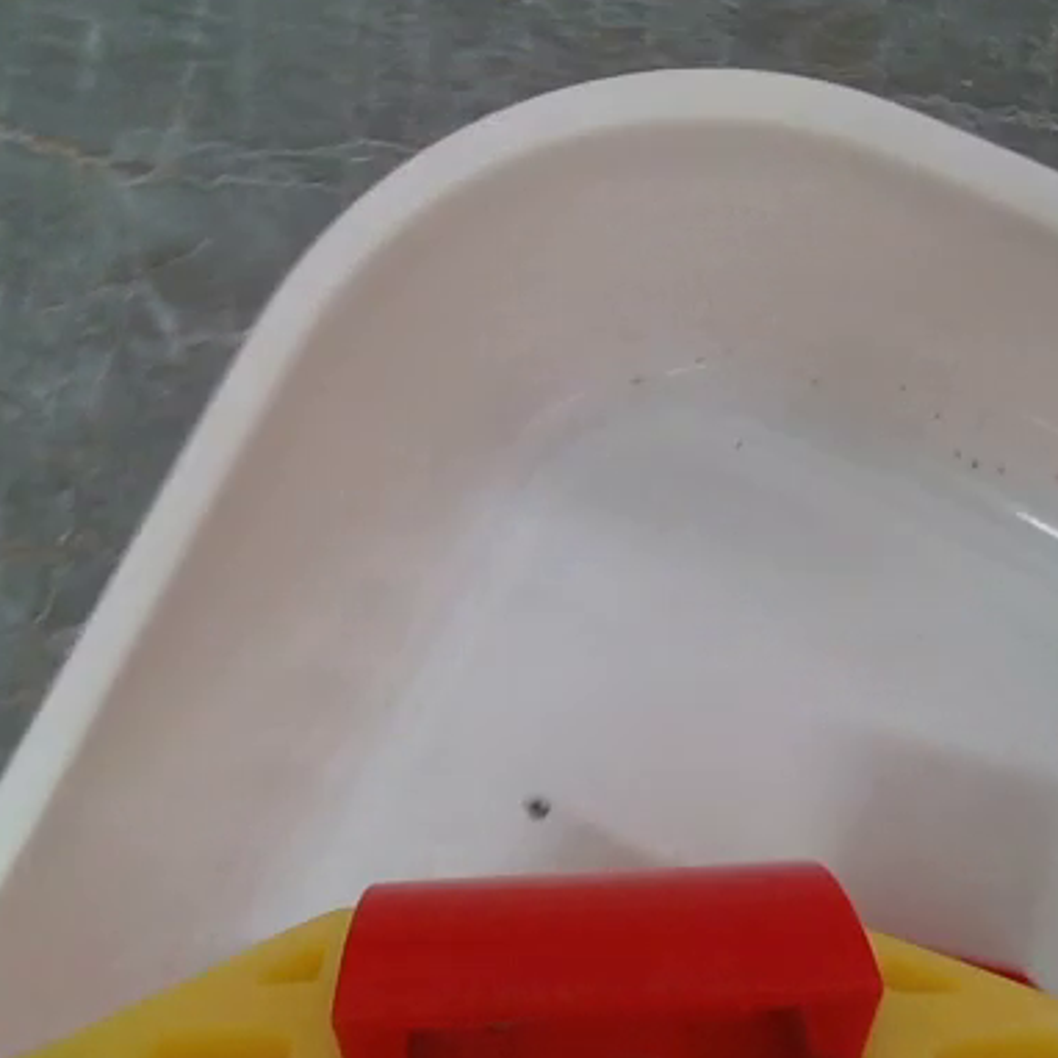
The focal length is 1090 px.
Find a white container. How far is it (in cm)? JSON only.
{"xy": [738, 469], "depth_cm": 15.9}
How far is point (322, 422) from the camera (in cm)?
11.8
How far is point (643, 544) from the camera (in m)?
0.163
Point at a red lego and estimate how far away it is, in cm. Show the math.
Position in the image: (616, 1056)
Opposite edges: (344, 1055), (859, 1055)
Span in the image = 859 - 344 = 515 px
True span ~ 3.1 cm
Distance = focal length * true span / span in the image = 1090 * 3.1 / 515 = 6.6 cm
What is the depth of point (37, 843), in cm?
11.0
